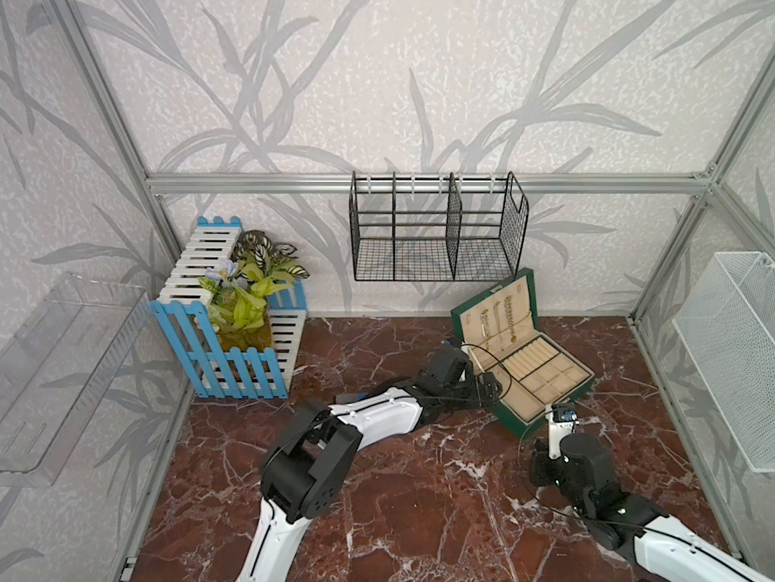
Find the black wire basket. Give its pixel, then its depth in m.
(405, 228), 1.078 m
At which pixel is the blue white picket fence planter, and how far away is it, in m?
(182, 312), 0.867 m
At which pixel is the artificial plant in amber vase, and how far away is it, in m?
(241, 292), 0.899 m
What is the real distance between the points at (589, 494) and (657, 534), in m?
0.094
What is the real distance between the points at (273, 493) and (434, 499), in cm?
41.4
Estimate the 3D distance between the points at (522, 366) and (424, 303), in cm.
33.9
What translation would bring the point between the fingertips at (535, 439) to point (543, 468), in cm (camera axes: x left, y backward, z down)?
1.5, 9.9, 2.9
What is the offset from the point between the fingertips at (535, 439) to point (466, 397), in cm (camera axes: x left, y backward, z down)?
12.9, -2.2, -7.7
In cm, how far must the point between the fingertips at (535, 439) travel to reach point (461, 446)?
18.0
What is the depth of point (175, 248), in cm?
106.1
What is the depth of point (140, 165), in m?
0.915
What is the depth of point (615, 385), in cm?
108.8
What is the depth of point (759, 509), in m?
0.878
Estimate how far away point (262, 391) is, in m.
1.053
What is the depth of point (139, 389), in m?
0.975
